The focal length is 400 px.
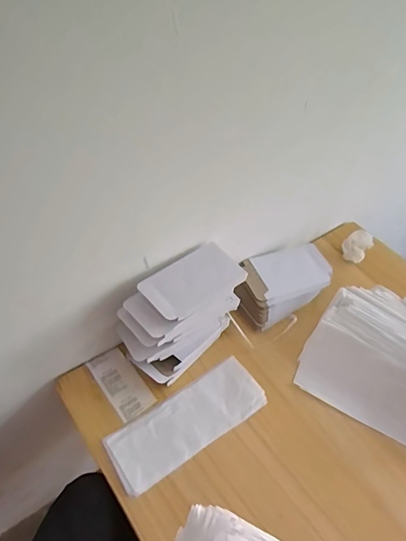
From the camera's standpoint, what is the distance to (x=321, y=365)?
2.190 feet

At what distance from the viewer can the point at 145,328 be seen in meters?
0.553

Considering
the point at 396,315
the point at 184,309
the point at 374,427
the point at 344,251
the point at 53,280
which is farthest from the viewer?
the point at 344,251

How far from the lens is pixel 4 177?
36.2 centimetres

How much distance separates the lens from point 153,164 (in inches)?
20.57

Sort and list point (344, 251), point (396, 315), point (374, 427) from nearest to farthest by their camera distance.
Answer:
point (374, 427) < point (396, 315) < point (344, 251)

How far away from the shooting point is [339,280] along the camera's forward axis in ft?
2.716

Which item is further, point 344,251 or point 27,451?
point 344,251

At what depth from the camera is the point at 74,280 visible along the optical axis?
0.528 m

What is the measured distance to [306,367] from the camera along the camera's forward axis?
673mm

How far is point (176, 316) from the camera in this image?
1.791 feet

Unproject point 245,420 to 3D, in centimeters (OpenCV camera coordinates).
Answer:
(6.5, 23.0, 61.3)

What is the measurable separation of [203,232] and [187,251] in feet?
0.130

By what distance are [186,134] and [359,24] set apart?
0.899ft

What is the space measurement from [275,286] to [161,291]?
24.7cm

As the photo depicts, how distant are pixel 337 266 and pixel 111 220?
52.5cm

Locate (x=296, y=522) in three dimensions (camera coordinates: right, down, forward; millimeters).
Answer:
(124, 335, 530)

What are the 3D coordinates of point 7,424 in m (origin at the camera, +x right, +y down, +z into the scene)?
(-0.305, 0.240, 0.621)

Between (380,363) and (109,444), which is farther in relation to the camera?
(380,363)

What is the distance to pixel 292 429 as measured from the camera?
2.010ft

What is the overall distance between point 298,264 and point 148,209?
352 millimetres

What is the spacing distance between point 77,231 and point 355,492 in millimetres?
525

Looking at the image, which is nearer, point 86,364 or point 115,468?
point 115,468
